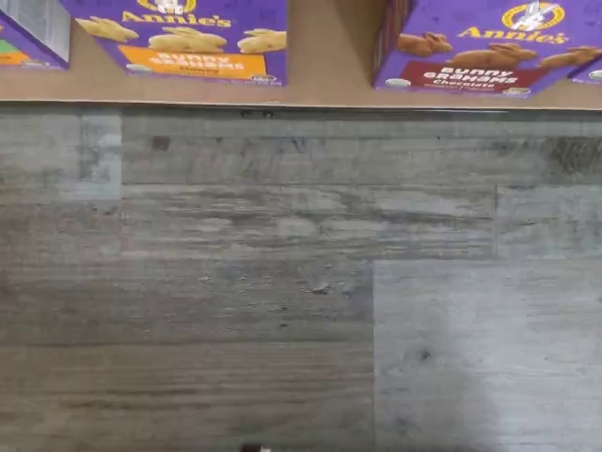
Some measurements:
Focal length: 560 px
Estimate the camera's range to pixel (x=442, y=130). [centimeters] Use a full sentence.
Pixel (x=442, y=130) sits 57.2 cm from the camera.
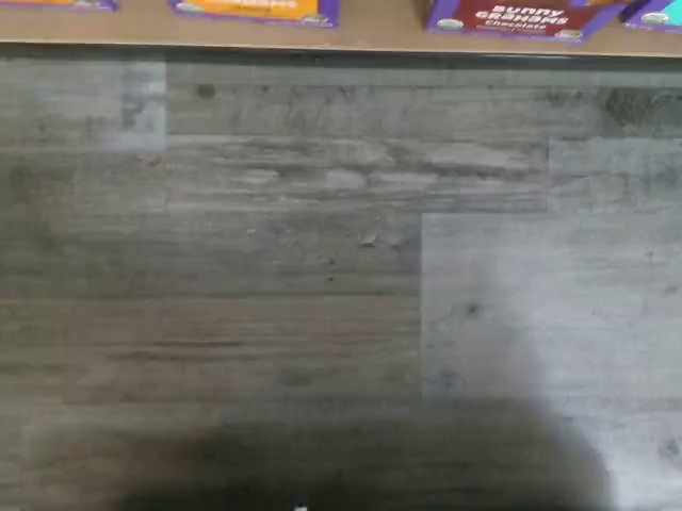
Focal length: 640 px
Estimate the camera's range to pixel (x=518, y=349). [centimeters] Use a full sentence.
Pixel (x=518, y=349) sits 64.4 cm from the camera.
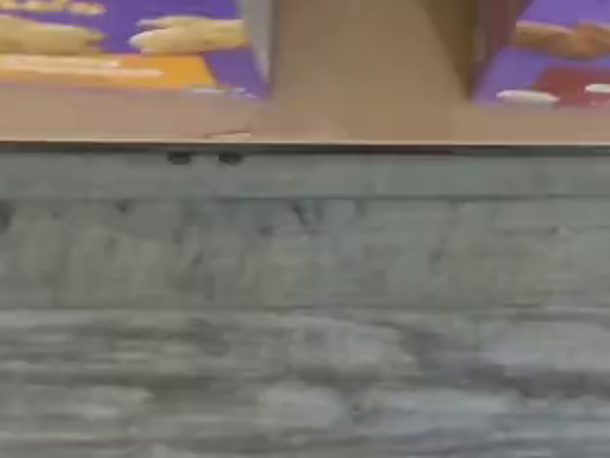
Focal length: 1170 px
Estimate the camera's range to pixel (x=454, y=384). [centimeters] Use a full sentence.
Pixel (x=454, y=384) sits 50.6 cm from the camera.
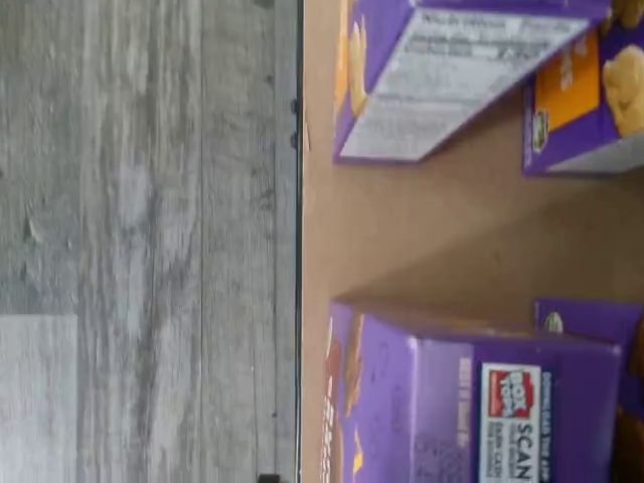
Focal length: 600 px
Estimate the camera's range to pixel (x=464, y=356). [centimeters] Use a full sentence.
Pixel (x=464, y=356) sits 12.9 cm from the camera.
